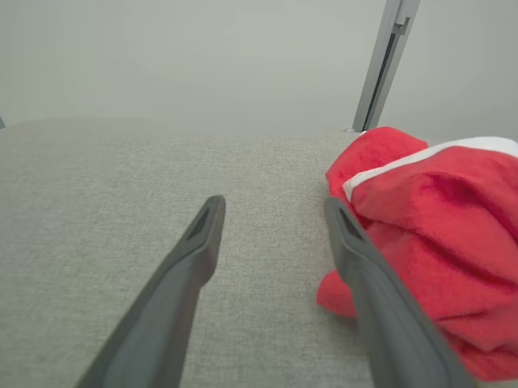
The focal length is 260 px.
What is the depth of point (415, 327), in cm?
5.7
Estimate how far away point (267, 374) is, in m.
0.13
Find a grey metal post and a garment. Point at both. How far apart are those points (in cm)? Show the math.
Grey metal post: pixel (390, 52), depth ≈ 60.2 cm
Garment: pixel (496, 229), depth ≈ 10.7 cm
Offset across the image ≈ 35.7 cm
Depth offset = 60.2 - 10.7 = 49.5 cm
Total distance = sqrt(offset across the image^2 + depth offset^2) = sqrt(35.7^2 + 49.5^2) = 61.0 cm
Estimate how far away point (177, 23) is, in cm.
55.2
